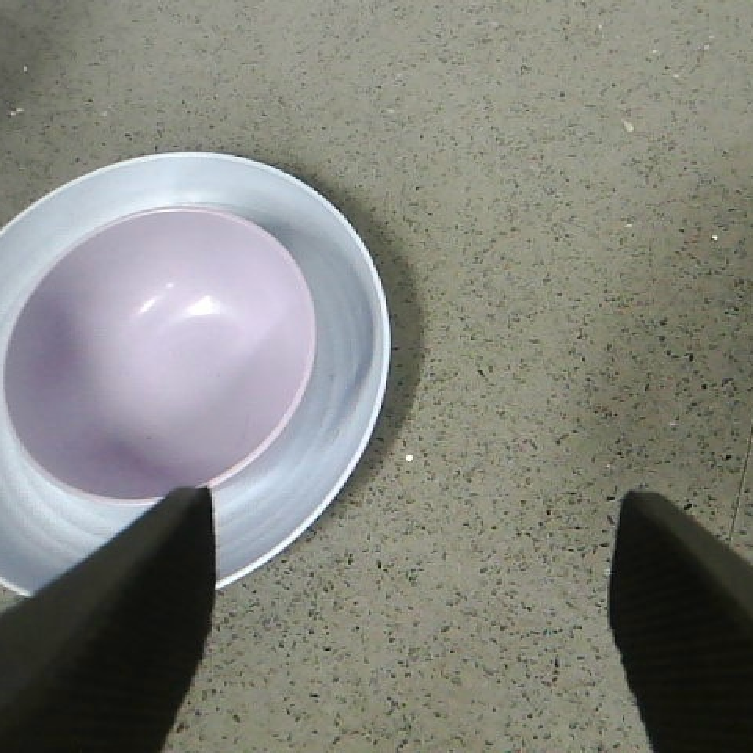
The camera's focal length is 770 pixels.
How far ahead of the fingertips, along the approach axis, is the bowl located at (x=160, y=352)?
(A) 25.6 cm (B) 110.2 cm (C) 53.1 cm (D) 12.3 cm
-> (A)
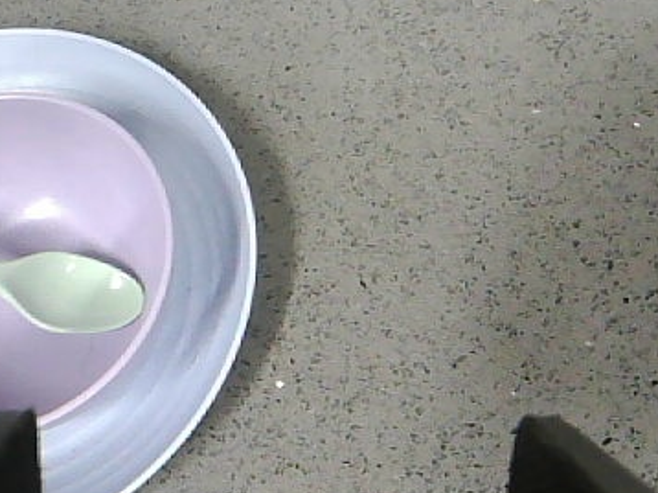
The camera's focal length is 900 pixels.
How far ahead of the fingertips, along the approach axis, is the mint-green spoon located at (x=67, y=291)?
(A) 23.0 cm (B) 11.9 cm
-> (A)
